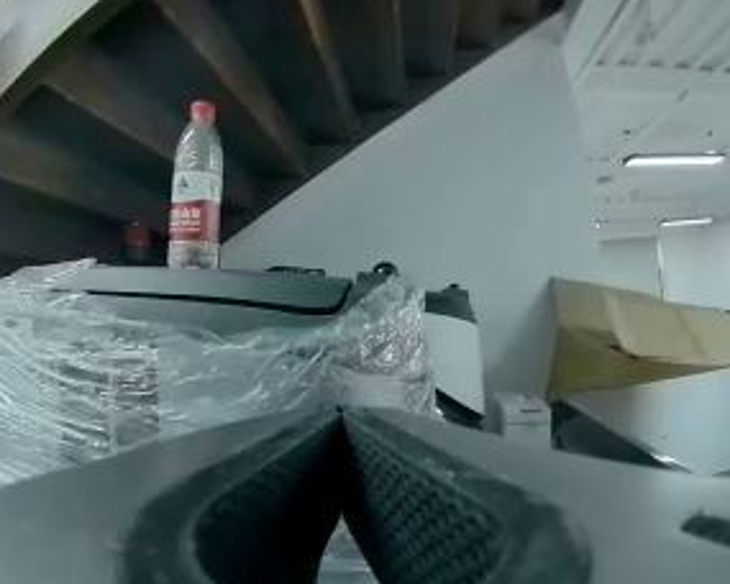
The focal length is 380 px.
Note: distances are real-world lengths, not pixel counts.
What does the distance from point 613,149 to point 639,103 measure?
0.863m

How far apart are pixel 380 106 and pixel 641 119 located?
249.6 cm

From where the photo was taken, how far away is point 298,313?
34.8 cm

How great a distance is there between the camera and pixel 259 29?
2.730 feet

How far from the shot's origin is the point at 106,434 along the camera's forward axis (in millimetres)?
292

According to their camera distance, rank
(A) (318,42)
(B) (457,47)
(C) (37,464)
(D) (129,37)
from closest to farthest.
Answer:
(C) (37,464)
(D) (129,37)
(A) (318,42)
(B) (457,47)

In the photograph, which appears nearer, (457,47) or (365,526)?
(365,526)

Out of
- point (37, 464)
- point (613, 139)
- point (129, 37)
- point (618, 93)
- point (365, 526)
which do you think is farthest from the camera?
point (613, 139)

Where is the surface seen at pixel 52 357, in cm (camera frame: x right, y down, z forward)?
(-28.3, 7.1, 29.4)

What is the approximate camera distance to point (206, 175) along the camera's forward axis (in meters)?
0.434

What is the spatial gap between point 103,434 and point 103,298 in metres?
0.124

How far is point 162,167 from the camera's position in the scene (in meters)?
1.035

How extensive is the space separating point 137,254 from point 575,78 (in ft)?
8.032

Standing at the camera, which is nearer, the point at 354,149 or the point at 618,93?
the point at 354,149

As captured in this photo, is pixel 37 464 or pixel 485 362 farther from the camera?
pixel 485 362

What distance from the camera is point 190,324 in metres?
0.324

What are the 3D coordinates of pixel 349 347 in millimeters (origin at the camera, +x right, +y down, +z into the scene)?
(-13, 48, 338)

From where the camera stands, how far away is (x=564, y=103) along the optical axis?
1572mm

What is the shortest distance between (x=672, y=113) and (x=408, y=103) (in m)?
2.506

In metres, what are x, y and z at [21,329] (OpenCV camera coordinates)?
(-0.329, 0.049, 0.297)

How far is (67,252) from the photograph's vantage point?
1.037 meters

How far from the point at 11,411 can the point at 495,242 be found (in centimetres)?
163.7

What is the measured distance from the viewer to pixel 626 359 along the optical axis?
3.124ft
